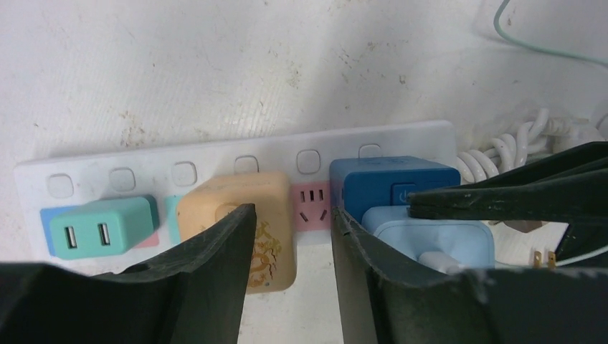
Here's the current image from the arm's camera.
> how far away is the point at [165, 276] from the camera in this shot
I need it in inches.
2.4
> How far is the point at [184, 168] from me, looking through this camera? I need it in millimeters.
207
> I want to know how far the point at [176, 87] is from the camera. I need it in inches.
9.0
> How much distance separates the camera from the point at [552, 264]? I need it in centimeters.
25.5
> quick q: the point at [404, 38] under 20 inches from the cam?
Yes.
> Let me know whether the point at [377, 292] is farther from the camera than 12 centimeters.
No.
